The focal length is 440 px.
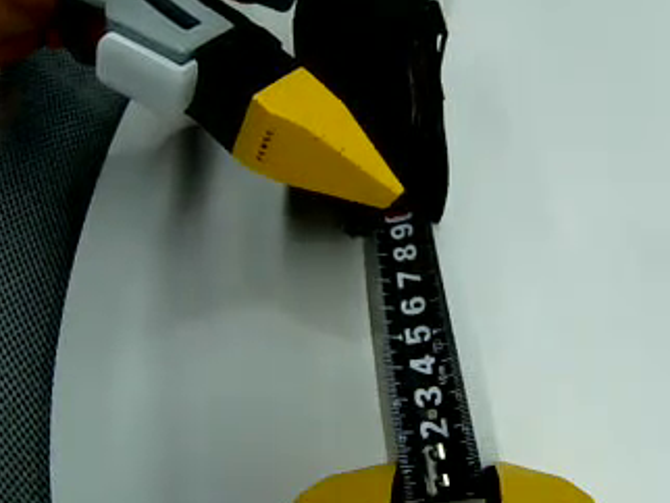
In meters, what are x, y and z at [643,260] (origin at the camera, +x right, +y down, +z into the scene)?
(0.110, 0.004, 0.130)

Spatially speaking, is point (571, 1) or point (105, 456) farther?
point (571, 1)

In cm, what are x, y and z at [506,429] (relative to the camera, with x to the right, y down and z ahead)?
(5.1, 5.7, 12.2)

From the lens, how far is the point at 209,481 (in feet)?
0.468

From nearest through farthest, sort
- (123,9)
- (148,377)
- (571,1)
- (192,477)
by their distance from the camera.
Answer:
(123,9), (192,477), (148,377), (571,1)

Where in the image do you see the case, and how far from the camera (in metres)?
[379, 82], 0.136 metres

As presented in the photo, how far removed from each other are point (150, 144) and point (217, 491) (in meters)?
0.198

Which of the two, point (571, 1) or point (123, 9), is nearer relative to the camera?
point (123, 9)

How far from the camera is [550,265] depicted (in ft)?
0.470

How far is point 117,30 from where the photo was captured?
10.8 centimetres

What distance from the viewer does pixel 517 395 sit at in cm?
12.6

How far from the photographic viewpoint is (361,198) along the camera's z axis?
0.129m

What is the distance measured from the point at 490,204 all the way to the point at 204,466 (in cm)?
14.9

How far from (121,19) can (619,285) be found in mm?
185

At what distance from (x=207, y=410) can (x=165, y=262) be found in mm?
74

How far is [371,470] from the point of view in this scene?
9.6 centimetres

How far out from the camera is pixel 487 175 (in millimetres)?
172

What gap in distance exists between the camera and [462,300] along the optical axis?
0.149 m
